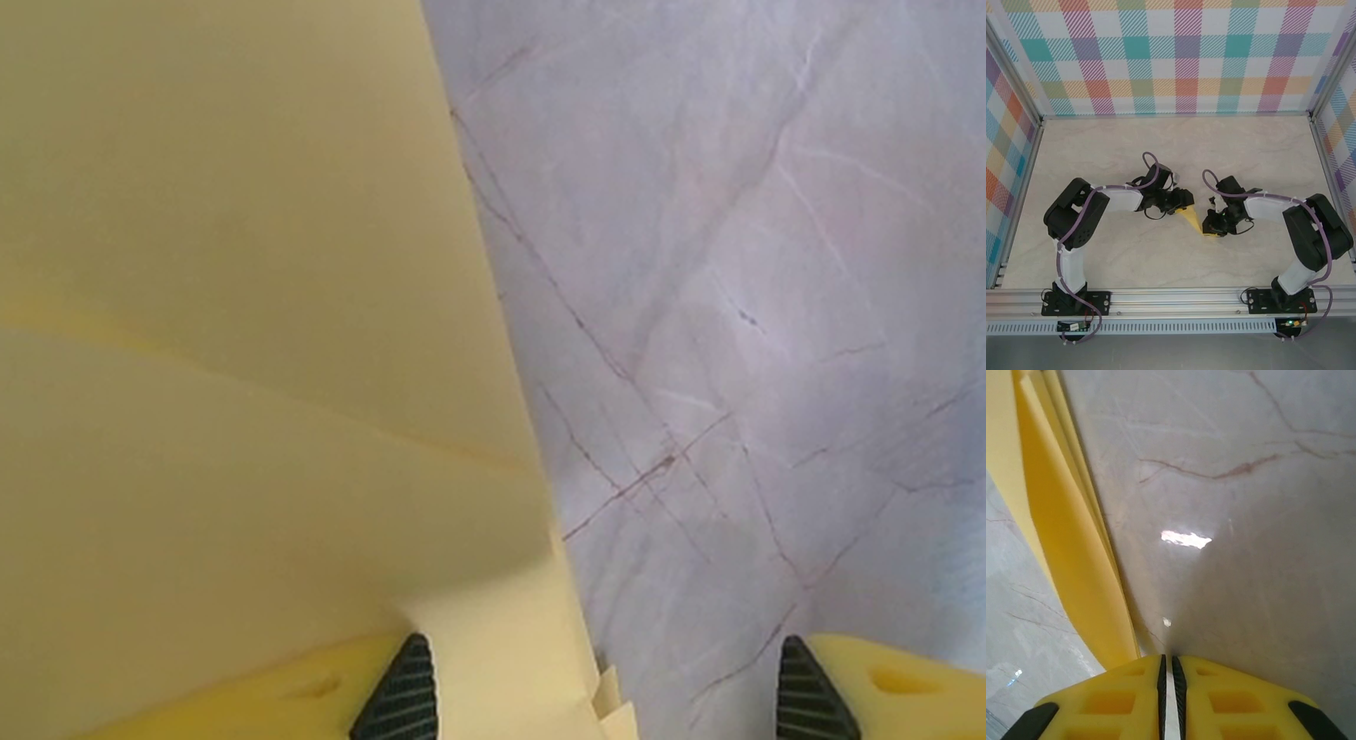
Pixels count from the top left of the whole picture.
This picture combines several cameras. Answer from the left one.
In image terms, is the paper wedge at [138, 352] left of the end effector? (Y/N) -> Y
Tell me the up/down offset of the paper wedge at [138, 352] relative to the end effector's line of sight in the wrist image. [centimeters] -> In the gripper's frame, the paper wedge at [138, 352] sits relative to its pointing line, up or down, at 4.1 centimetres up.
